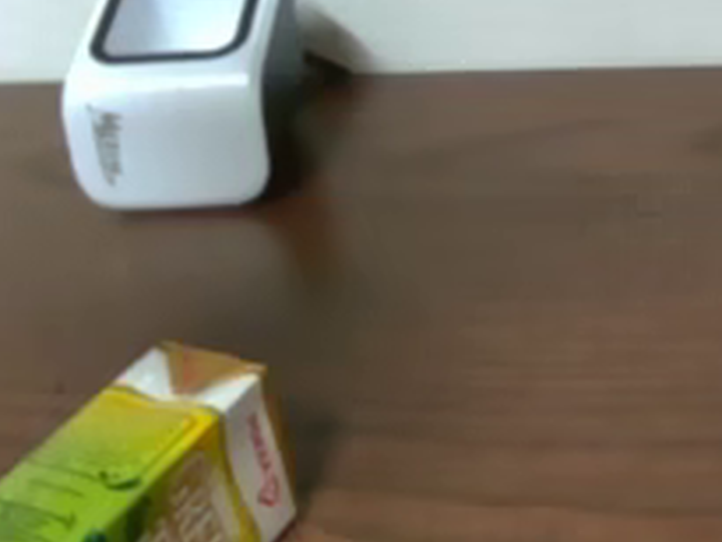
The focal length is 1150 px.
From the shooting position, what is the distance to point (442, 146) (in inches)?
21.62

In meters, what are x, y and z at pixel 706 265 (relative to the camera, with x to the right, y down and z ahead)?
(0.134, -0.002, 0.428)

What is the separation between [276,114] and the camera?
530 mm

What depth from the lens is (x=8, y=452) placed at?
0.403 m

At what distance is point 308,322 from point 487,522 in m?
0.131

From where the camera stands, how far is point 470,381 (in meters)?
0.393

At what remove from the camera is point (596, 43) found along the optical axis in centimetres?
59.7

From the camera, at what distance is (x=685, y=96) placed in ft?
1.827

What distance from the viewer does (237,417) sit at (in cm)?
31.5

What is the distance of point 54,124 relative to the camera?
24.98 inches

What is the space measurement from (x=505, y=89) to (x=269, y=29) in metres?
0.139

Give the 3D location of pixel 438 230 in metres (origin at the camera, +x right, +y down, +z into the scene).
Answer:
(0.034, -0.017, 0.481)

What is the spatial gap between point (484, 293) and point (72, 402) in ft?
0.494

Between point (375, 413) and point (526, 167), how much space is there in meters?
0.177

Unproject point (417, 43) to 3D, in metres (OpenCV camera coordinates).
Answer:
(0.033, -0.124, 0.624)

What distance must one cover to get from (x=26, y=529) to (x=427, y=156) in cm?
30.3

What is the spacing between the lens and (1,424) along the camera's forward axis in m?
0.418
